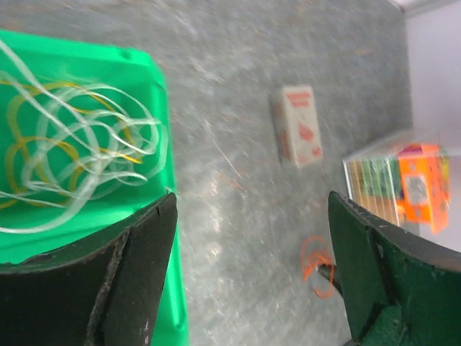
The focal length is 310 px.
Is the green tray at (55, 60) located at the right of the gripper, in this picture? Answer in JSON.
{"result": false}
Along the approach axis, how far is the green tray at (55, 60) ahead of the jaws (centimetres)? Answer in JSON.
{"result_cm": 9.4}
